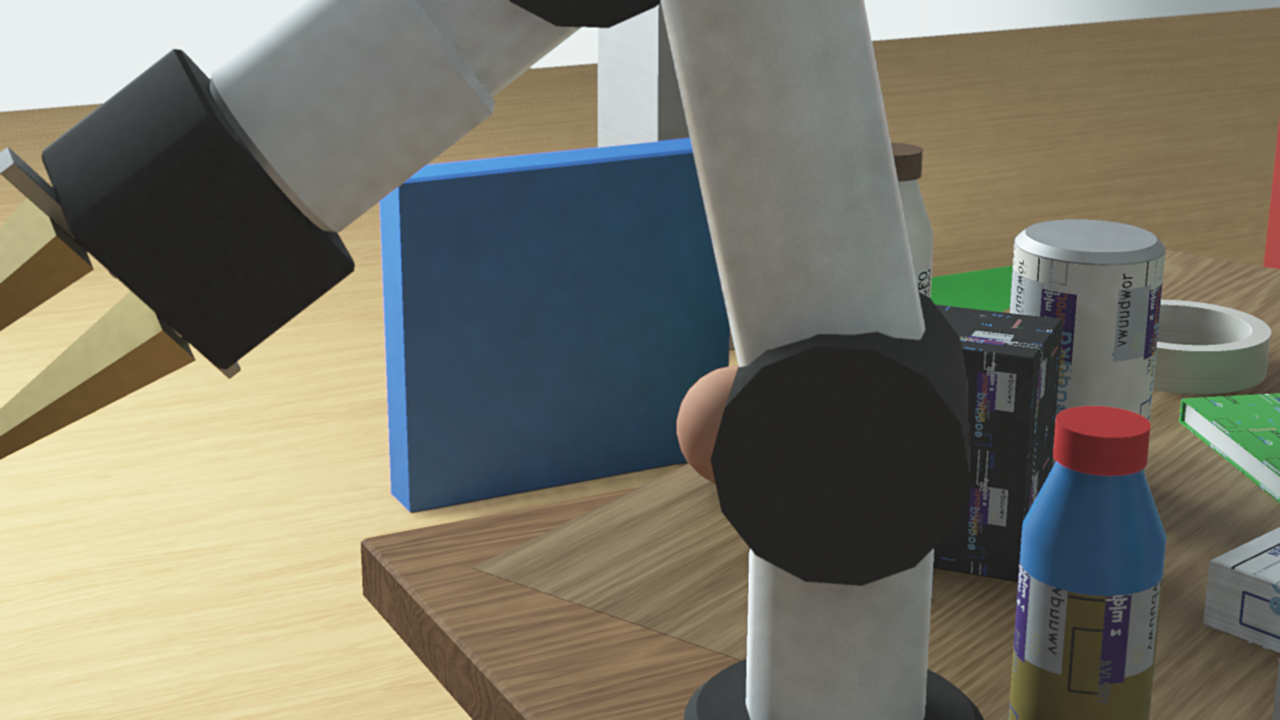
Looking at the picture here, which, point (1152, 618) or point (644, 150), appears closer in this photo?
point (1152, 618)

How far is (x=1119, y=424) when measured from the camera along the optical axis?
63.4 cm

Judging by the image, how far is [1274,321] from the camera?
1.172 meters

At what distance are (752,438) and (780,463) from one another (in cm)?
1.1

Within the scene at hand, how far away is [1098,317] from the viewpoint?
2.815ft

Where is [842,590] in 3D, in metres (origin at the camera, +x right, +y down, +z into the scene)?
(0.062, 0.070, 0.597)

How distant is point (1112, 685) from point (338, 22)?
1.080ft

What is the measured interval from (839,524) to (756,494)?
26 mm

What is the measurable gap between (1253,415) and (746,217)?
1.629 feet

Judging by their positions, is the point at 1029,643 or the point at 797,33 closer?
the point at 797,33

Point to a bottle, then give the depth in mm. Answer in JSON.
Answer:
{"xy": [1090, 576], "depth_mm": 629}

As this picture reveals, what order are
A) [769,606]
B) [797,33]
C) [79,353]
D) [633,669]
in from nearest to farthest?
1. [797,33]
2. [769,606]
3. [79,353]
4. [633,669]

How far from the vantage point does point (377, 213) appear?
3.975m

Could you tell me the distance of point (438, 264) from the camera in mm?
2407

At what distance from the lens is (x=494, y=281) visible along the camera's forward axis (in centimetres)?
244.8

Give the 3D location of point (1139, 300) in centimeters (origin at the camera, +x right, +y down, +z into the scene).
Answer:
(21.9, -2.6, 86.0)

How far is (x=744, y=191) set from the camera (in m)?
0.566

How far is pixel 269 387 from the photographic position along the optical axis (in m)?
2.952
